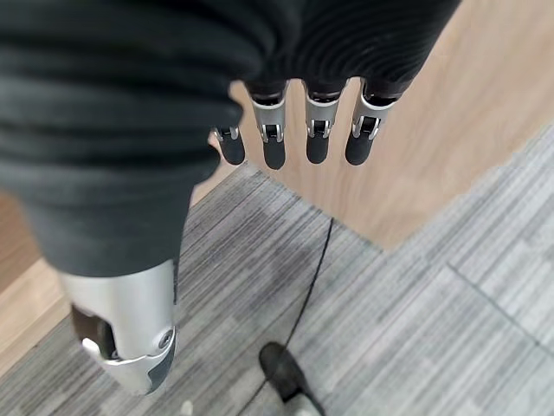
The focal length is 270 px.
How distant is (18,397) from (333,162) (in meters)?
0.86

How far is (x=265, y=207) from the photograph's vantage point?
681 mm

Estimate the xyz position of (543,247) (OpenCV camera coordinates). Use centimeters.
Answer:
(61.0, 6.0, 58.8)

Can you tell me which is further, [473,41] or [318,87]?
[473,41]

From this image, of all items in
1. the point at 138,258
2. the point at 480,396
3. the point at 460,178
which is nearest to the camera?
the point at 138,258

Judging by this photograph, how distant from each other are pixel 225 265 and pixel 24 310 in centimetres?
45.3

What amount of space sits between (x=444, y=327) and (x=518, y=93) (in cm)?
52.2

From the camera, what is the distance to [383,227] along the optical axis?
1.620 ft

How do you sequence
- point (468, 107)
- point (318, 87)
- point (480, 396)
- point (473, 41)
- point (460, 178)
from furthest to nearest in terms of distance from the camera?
point (480, 396), point (460, 178), point (468, 107), point (473, 41), point (318, 87)

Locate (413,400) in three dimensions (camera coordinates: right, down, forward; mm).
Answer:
(294, 354, 534)

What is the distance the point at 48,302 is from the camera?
608mm

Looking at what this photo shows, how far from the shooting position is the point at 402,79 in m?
0.10

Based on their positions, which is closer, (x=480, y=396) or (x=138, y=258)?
(x=138, y=258)

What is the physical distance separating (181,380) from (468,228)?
28.25 inches

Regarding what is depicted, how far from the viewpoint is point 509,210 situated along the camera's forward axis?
616mm

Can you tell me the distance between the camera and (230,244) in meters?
0.66

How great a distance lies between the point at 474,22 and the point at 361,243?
496 mm

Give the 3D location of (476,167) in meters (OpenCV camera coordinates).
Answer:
(0.207, -0.051, 0.265)

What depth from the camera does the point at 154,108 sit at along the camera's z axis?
47 millimetres

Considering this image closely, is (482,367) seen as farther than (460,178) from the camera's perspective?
Yes

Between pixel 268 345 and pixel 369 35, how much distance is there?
605mm

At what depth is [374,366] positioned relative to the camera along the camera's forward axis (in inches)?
21.94

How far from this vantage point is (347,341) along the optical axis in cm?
57.5
